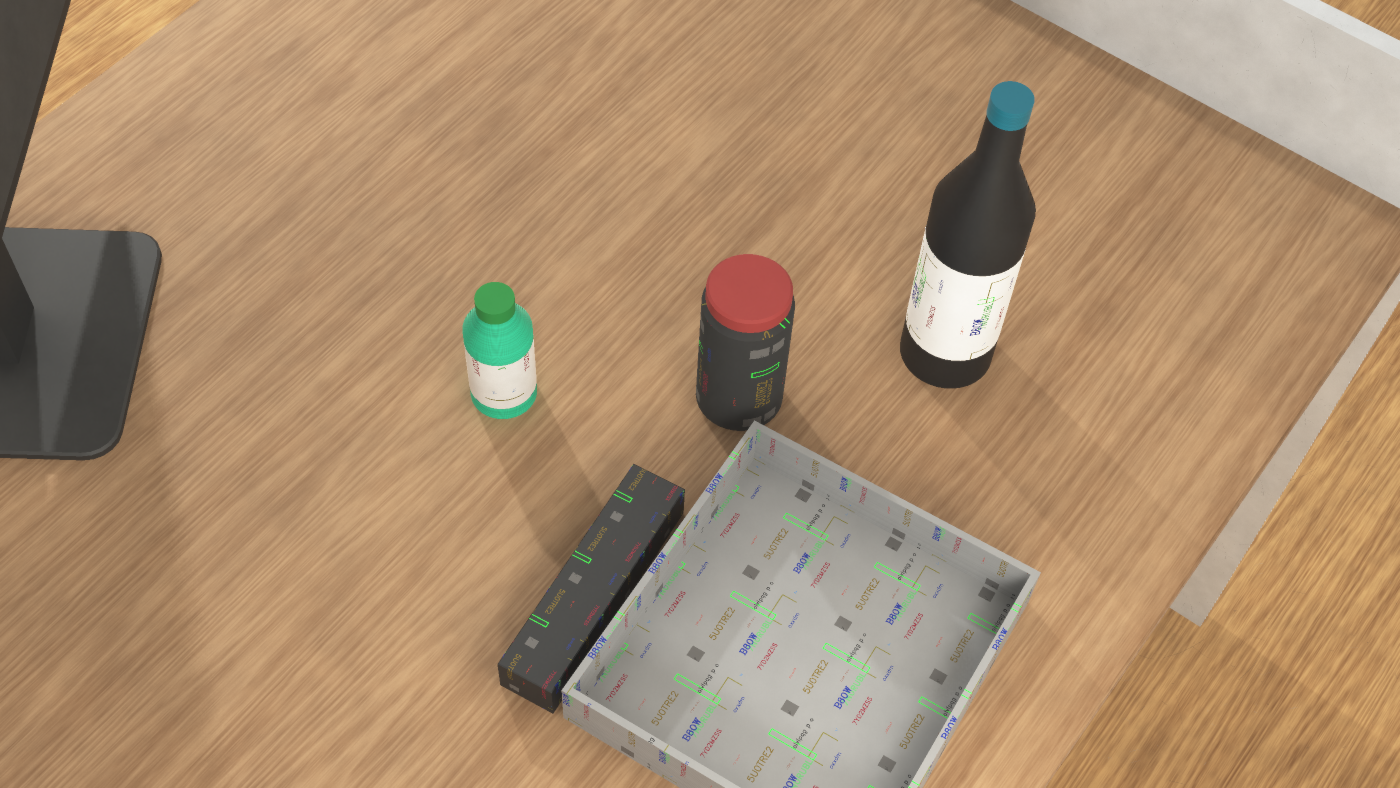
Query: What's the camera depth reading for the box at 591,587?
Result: Roughly 1.29m.
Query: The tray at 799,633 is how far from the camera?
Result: Approximately 1.32m.
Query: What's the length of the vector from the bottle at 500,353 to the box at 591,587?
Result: 0.19m or so.
